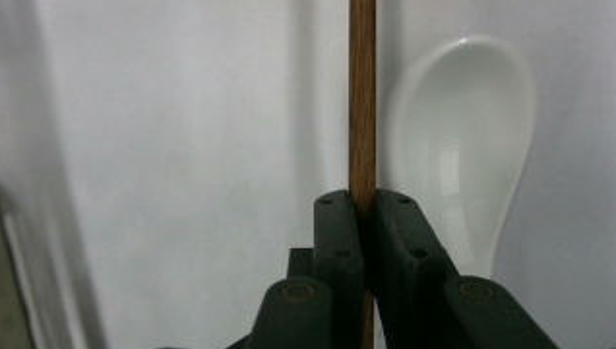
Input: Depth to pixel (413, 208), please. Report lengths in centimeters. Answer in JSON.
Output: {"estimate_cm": 9.0}
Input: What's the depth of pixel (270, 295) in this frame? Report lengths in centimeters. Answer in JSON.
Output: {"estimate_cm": 6.9}
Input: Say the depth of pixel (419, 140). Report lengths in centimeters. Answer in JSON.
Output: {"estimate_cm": 13.1}
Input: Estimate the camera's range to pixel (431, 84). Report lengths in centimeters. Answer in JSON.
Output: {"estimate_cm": 12.9}
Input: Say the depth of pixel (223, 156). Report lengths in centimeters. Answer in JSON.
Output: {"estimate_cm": 13.6}
